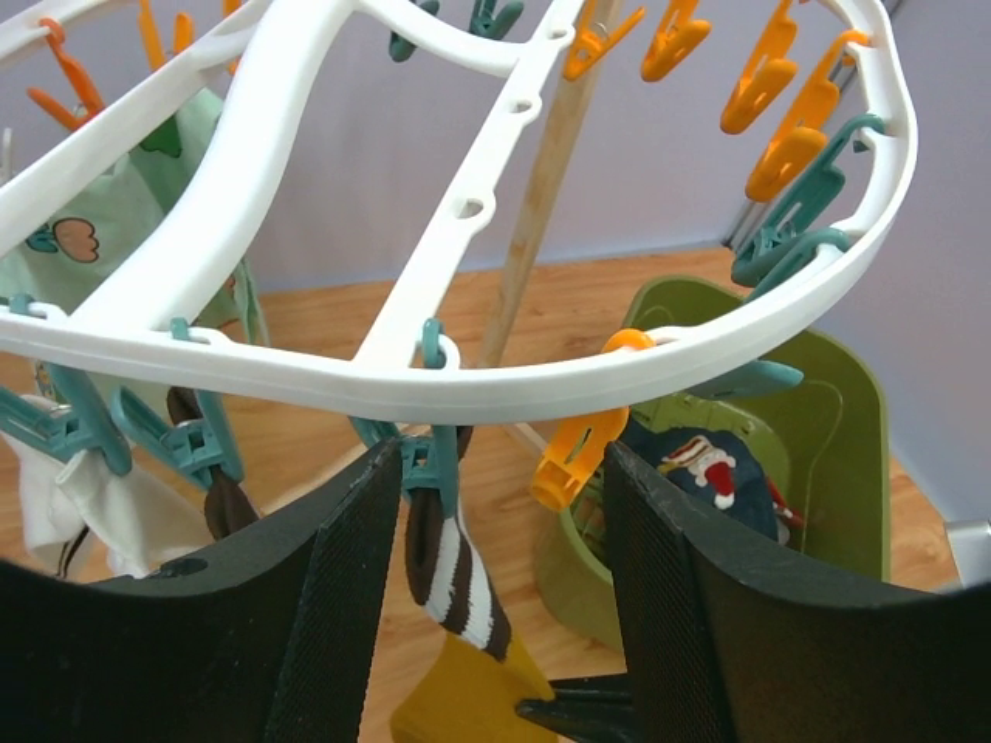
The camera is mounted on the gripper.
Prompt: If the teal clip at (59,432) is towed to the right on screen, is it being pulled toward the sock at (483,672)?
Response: yes

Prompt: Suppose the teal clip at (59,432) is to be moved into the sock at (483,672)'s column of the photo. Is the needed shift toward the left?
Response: no

